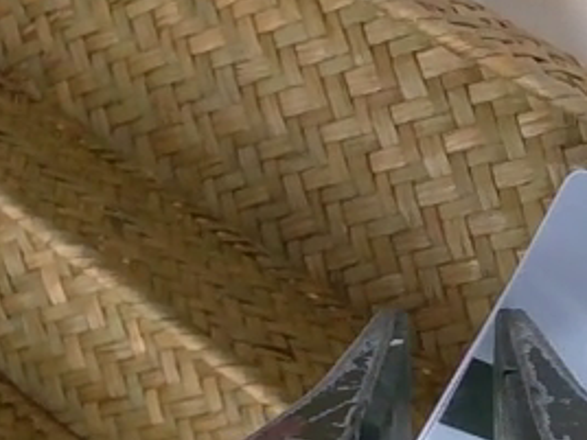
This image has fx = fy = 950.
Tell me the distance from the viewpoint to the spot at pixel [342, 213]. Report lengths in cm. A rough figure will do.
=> ~25 cm
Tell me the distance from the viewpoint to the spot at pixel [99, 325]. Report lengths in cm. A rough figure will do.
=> ~30 cm
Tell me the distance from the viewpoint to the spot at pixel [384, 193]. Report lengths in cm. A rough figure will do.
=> ~25 cm
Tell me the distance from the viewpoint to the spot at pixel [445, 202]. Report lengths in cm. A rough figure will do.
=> ~24 cm
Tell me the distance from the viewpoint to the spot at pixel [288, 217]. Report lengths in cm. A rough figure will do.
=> ~26 cm
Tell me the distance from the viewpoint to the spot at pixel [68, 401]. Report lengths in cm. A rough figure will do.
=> ~31 cm
